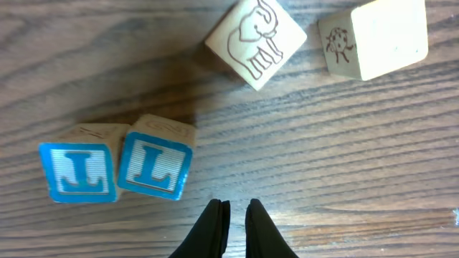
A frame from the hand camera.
Looking from the wooden cube seen at (257,38) in the image, is the blue-faced cube seen at (80,155) up or down?
Answer:
Down
For the blue-faced cube seen at (80,155), the stationary target, which direction must the wooden cube seen at (257,38) be moved horizontally in the image?
Answer:
Left
Looking at the gripper camera image, is the blue-faced cube seen at (80,155) narrower than 50 mm?
Answer:
Yes
